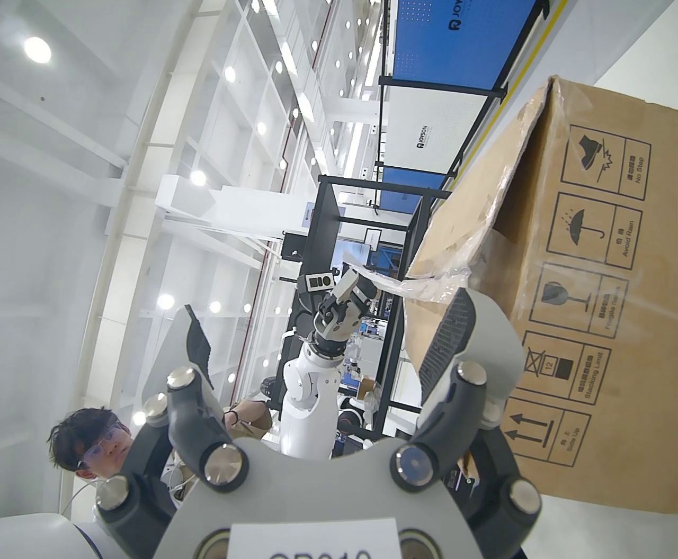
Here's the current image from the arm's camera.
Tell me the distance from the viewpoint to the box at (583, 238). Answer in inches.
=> 5.0 inches.
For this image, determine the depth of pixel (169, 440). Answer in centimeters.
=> 7.0 centimeters.
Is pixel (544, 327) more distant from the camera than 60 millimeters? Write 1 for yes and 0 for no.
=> 1
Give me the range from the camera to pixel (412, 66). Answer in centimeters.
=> 218.0 centimeters.
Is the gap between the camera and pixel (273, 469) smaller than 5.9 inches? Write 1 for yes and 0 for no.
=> 1
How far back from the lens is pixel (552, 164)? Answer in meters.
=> 0.127 meters.
